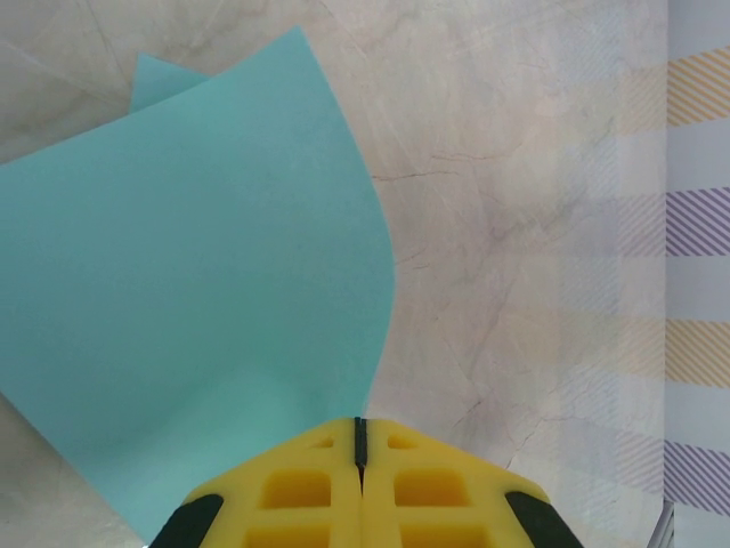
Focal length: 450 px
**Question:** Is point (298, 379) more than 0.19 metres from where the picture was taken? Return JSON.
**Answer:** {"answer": false}

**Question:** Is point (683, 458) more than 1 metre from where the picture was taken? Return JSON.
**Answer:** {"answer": false}

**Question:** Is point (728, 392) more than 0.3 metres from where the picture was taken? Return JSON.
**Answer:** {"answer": true}

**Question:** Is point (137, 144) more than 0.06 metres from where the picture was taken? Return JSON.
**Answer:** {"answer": true}

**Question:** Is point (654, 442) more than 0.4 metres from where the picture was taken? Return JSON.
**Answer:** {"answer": true}

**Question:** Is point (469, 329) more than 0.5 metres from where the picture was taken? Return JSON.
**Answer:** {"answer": false}

